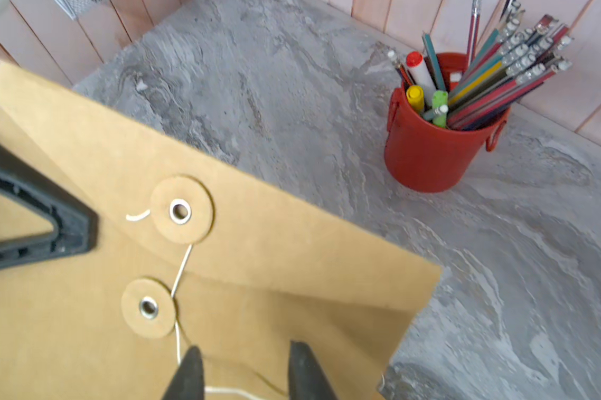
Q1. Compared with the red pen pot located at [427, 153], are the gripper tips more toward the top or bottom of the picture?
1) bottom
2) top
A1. 1

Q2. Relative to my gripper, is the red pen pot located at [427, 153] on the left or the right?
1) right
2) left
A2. 1

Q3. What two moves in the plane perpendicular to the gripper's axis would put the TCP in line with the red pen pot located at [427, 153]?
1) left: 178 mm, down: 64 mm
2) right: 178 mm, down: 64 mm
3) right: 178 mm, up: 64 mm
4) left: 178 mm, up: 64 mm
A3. 2

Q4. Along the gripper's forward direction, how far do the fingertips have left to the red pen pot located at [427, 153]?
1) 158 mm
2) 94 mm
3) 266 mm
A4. 3

